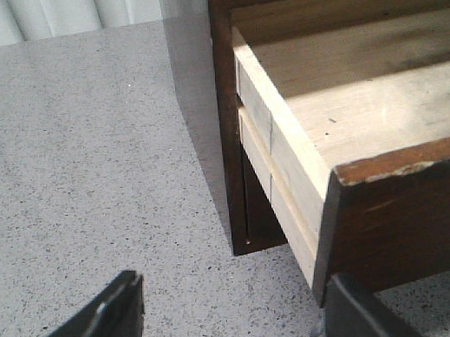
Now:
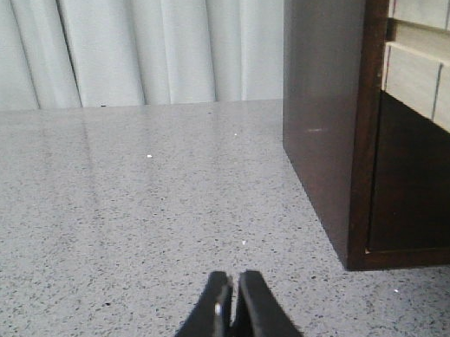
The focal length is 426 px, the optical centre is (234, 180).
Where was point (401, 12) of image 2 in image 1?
[244, 100]
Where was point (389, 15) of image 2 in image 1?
[237, 92]
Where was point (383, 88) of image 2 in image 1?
[241, 143]
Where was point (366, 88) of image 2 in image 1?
[227, 142]
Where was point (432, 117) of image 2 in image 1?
[270, 202]
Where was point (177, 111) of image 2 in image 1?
[62, 50]
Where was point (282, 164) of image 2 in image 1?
[178, 127]
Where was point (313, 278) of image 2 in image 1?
[209, 269]
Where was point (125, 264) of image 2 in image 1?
[50, 281]
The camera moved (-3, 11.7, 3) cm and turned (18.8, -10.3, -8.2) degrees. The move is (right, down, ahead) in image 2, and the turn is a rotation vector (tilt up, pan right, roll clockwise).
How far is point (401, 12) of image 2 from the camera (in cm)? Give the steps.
Same point in image 1: (244, 100)
Lens distortion: small
Without the rotation = (244, 100) rotated by (-18.8, 10.3, 8.2) degrees = (323, 249)
Disparity in y = 249 - 12 = 237 px
Pixels from centre = 249 - 180 = 69 px
Depth = (focal length * move down - pixels from centre * move ahead) / disparity = (426 * 11.7 - 69 * 3) / 237 = (4984.2 - 207) / 237 = 4777.2 / 237 = 20.2 cm
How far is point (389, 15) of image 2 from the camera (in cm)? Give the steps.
Same point in image 1: (237, 92)
Lens distortion: small
Without the rotation = (237, 92) rotated by (-18.8, 10.3, 8.2) degrees = (317, 240)
Disparity in y = 240 - 15 = 225 px
Pixels from centre = 240 - 180 = 60 px
Depth = (focal length * move down - pixels from centre * move ahead) / disparity = (426 * 11.7 - 60 * 3) / 225 = (4984.2 - 180) / 225 = 4804.2 / 225 = 21.4 cm
